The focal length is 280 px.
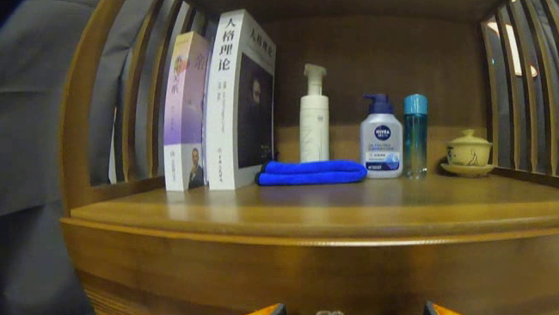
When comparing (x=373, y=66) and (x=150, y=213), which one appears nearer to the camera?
(x=150, y=213)

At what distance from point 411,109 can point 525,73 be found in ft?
0.652

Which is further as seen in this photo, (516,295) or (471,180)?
(471,180)

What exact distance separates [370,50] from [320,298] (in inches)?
19.80

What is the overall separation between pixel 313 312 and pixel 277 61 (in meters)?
0.506

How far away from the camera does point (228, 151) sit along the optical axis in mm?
329

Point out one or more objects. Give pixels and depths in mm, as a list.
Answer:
- white pump bottle [315,114]: 408 mm
- blue-capped bottle [415,136]: 380 mm
- lidded ceramic cup [470,153]: 348 mm
- folded blue cloth [311,172]: 348 mm
- lotion bottle [381,139]: 375 mm
- countertop [356,207]: 202 mm

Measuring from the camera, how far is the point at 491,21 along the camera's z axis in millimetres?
379

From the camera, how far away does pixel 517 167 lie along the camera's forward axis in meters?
0.326

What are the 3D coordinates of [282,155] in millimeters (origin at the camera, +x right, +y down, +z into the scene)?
(5, -5, 520)

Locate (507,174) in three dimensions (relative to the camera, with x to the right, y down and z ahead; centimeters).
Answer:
(36.0, 1.8, 34.3)

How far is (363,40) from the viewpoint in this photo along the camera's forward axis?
19.59 inches

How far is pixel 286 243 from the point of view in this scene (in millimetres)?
159

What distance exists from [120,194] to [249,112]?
0.208 metres

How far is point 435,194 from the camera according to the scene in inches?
9.25

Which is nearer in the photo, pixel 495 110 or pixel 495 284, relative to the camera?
pixel 495 284

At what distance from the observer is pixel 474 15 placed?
1.314 ft

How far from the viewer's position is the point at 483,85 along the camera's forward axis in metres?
0.431
